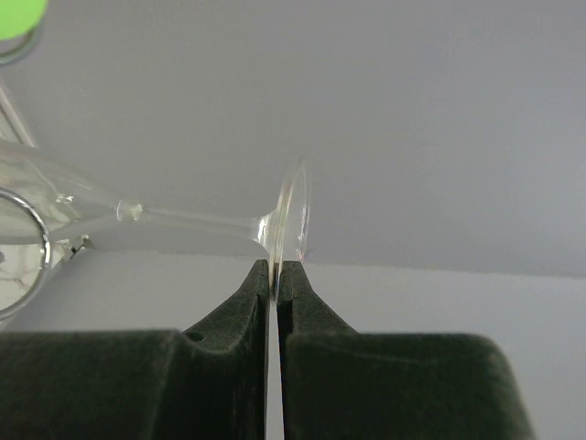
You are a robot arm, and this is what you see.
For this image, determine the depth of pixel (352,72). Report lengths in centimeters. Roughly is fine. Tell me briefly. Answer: The distance from the camera to pixel (352,72) is 40 cm.
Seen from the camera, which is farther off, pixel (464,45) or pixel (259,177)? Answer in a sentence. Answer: When pixel (464,45) and pixel (259,177) are compared by camera distance, the farther is pixel (259,177).
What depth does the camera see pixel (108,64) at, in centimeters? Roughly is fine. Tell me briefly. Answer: In camera coordinates, pixel (108,64) has a depth of 44 cm.
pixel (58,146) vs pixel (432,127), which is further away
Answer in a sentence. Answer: Of pixel (58,146) and pixel (432,127), the more distant from the viewpoint is pixel (58,146).
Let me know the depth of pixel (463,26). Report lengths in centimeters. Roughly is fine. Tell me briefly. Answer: Judging by eye, pixel (463,26) is 36 cm from the camera.
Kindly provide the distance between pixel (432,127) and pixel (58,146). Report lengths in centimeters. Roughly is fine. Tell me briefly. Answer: Straight-line distance, pixel (432,127) to pixel (58,146): 52 cm.
